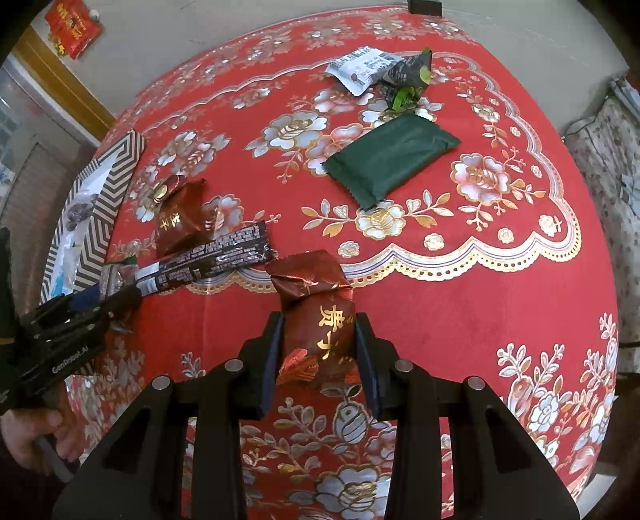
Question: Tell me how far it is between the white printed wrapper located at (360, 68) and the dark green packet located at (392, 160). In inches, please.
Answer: 4.7 in.

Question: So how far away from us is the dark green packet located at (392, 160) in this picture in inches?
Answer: 5.9 in.

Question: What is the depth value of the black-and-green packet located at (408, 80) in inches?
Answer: 5.5 in.

